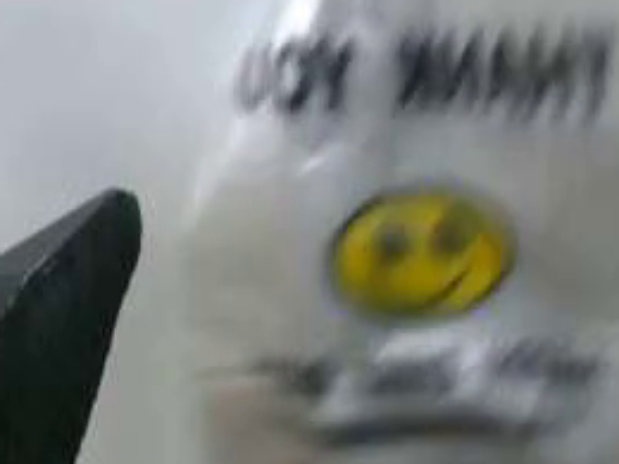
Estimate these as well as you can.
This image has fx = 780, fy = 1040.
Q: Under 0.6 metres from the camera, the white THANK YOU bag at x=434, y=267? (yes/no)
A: yes
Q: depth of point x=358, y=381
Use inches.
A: Looks like 18.9 inches.
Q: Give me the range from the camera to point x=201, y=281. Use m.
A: It's 0.514 metres away.
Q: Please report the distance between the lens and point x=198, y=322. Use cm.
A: About 52.0 centimetres from the camera.
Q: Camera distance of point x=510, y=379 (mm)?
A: It's about 469 millimetres away.
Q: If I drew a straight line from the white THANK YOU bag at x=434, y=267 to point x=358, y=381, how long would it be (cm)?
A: Around 7.1 centimetres.
